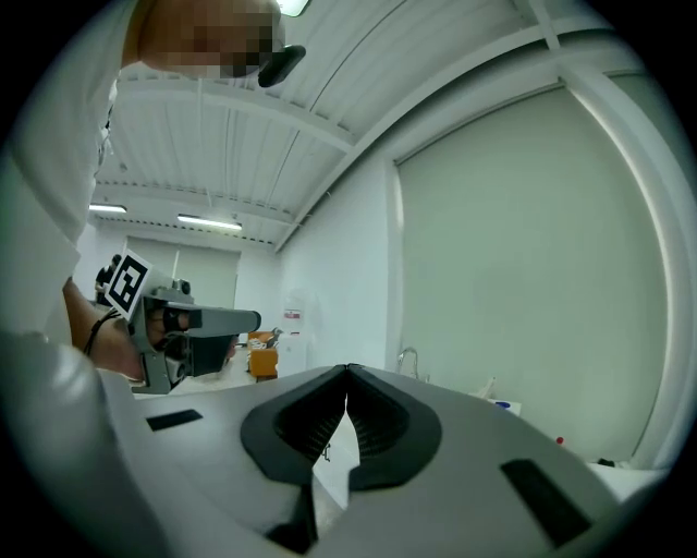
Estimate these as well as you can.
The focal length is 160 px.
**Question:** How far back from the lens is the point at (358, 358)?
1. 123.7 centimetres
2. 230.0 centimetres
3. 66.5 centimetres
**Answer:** 1. 123.7 centimetres

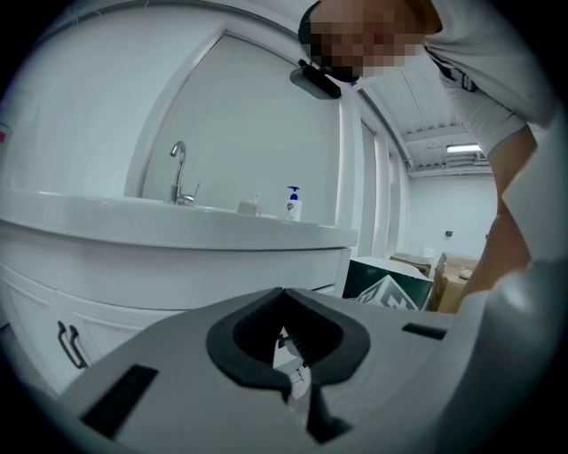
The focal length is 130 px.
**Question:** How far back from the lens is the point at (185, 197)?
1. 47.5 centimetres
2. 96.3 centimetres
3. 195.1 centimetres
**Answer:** 1. 47.5 centimetres

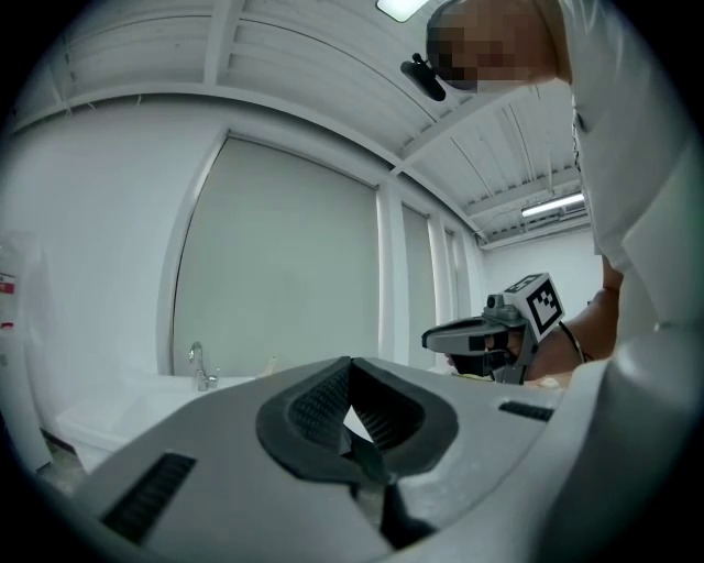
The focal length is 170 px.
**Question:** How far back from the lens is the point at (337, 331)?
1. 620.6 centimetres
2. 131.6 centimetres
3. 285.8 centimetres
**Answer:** 2. 131.6 centimetres

